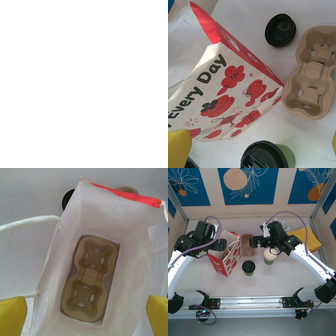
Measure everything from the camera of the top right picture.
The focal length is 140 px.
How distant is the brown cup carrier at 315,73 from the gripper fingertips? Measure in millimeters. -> 252
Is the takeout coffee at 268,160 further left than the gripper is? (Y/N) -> N
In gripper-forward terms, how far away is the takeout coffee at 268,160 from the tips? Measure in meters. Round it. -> 0.08
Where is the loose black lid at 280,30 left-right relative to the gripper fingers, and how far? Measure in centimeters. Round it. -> right 5
